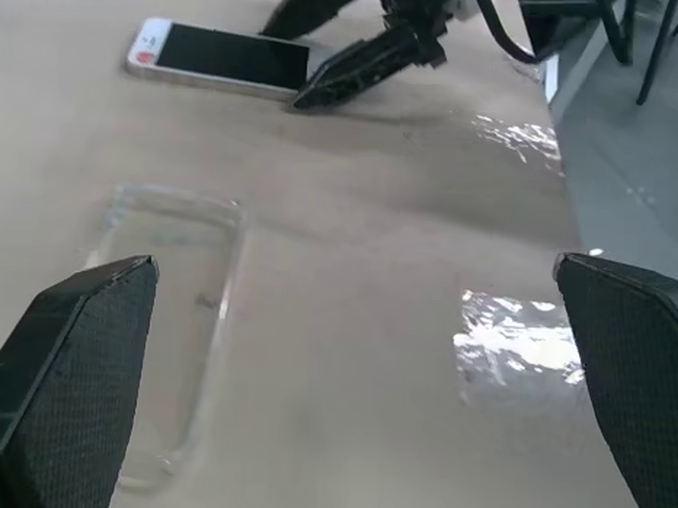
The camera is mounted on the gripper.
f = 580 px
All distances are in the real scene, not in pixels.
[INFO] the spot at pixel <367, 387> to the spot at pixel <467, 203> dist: 120 millimetres
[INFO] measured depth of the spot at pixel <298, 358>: 215 millimetres
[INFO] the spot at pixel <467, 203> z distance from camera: 290 millimetres
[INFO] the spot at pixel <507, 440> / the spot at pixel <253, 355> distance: 96 millimetres
